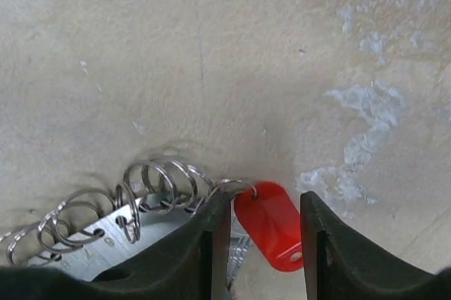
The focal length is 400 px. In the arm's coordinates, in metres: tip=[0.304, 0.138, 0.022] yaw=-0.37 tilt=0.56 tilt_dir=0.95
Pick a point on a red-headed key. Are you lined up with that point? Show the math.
Red-headed key: at (272, 226)
Where the gripper would land: (263, 194)
Gap right in the picture ≈ 0.001 m
Gap up in the picture ≈ -0.009 m
Picture right, in the arm's axes = (cos(yaw), sin(yaw)) = (cos(-0.37), sin(-0.37)) = (0.932, -0.362)
Picture up, in the arm's axes = (-sin(yaw), cos(yaw)) = (0.362, 0.932)
Move = gap right × picture right + gap up × picture up = 0.001 × (0.932, -0.362) + (-0.009) × (0.362, 0.932) = (-0.002, -0.009) m
Goal = tip + move = (0.304, 0.138) + (-0.002, -0.009) = (0.302, 0.129) m
Length of the move = √((-0.002)² + (-0.009)²) = 0.009 m
Lined up (within 0.02 m)? 0.009 < 0.02, so yes
